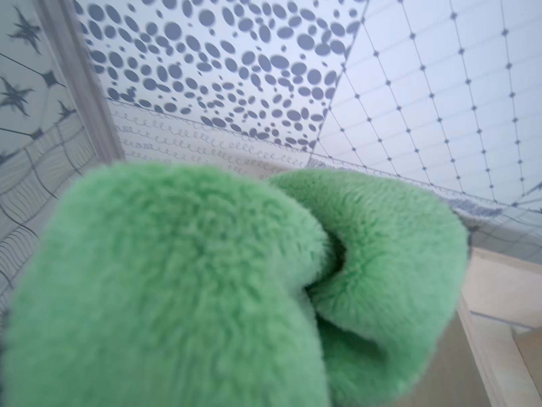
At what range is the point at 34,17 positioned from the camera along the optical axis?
0.993 ft

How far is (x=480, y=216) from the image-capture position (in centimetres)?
47.5

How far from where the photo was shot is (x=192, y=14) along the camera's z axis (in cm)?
30.3

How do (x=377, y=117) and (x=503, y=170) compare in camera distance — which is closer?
(x=377, y=117)

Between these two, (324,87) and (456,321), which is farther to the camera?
(324,87)

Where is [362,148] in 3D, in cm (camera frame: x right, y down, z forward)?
(16.6, -9.4, 40.6)

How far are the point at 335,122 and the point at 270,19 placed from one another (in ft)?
0.558

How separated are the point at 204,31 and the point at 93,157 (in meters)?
0.321

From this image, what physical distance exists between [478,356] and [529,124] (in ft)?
1.265

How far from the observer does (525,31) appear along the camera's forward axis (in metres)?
0.266

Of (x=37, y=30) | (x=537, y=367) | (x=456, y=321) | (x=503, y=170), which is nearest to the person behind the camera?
(x=456, y=321)

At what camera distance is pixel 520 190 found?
16.48 inches

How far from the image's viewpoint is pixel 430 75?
1.030 feet

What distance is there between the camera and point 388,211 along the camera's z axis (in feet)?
0.210

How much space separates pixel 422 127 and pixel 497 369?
31.3cm

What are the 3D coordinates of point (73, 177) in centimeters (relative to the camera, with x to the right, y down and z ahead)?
(-35.5, -4.4, 42.0)

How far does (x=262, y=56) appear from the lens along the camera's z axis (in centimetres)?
32.6

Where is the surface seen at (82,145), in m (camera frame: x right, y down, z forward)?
(-0.342, -0.099, 0.423)

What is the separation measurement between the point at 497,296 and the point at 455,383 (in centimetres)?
14.2

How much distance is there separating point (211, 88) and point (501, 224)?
65.0 cm

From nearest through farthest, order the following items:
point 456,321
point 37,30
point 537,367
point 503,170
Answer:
point 456,321
point 537,367
point 37,30
point 503,170

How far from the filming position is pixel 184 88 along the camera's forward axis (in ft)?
1.232

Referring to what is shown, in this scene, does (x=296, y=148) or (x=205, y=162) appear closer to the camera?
(x=296, y=148)
